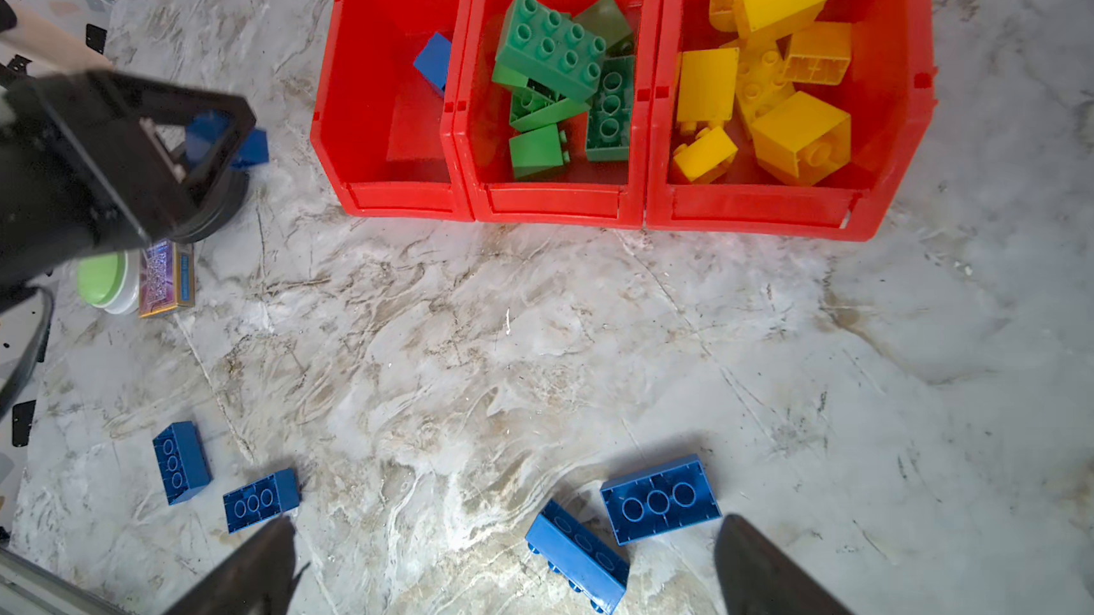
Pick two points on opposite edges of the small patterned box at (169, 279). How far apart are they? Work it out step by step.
Actual span: about 6.1 cm
Edge pixels: (140, 278), (195, 280)
Span in the image = sqrt((195 - 140)^2 + (280 - 278)^2) = 55 px
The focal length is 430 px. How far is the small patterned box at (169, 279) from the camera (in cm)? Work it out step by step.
Distance = focal length * actual span / span in the image = 430 * 6.1 / 55 = 47.7 cm
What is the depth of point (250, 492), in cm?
37.9
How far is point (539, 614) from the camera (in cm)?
29.7
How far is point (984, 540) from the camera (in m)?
0.23
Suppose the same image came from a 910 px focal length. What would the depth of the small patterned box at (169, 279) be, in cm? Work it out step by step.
Distance = focal length * actual span / span in the image = 910 * 6.1 / 55 = 100.9 cm
